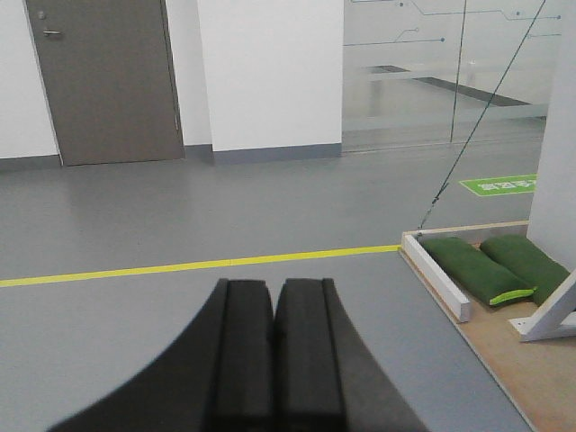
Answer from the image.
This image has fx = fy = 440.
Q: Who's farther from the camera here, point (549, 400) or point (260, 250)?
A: Point (260, 250).
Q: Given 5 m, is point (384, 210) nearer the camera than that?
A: Yes.
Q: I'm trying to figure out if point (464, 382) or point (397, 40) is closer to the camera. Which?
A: Point (464, 382).
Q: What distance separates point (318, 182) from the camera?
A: 2.78 m.
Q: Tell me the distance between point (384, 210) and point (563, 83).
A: 0.98 m.
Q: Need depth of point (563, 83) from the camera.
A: 1.62 m.
